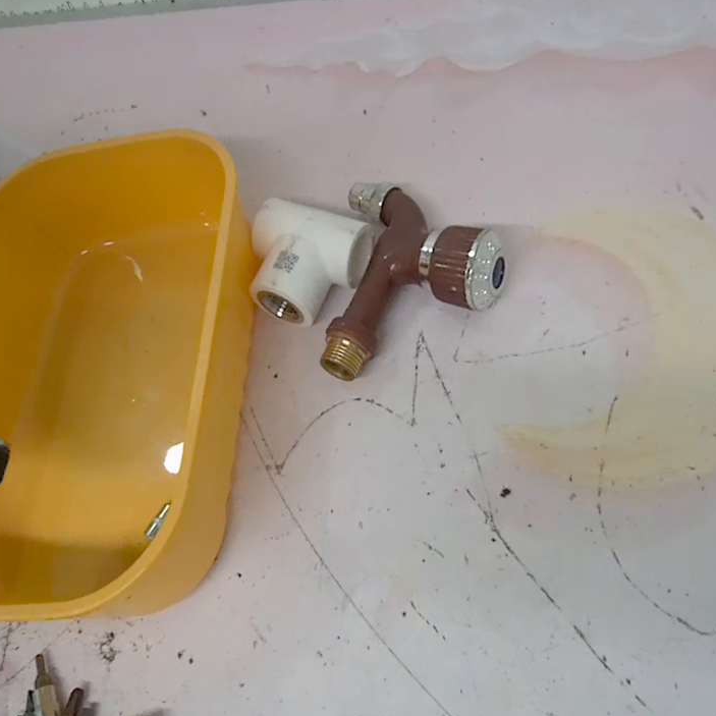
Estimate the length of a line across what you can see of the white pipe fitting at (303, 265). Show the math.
Physical span ~ 5.4 cm
Edges: (261, 255), (360, 279)
Apparent span = sqrt((360 - 261)**2 + (279 - 255)**2) = 102 px
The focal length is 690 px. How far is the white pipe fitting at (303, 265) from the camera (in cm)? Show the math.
Depth = focal length * physical span / apparent span = 690 * 5.4 / 102 = 36.5 cm
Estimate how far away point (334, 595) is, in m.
0.315
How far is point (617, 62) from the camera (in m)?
0.413
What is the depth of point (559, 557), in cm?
29.9
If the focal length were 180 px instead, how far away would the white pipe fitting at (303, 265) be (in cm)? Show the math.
Depth = focal length * physical span / apparent span = 180 * 5.4 / 102 = 9.5 cm
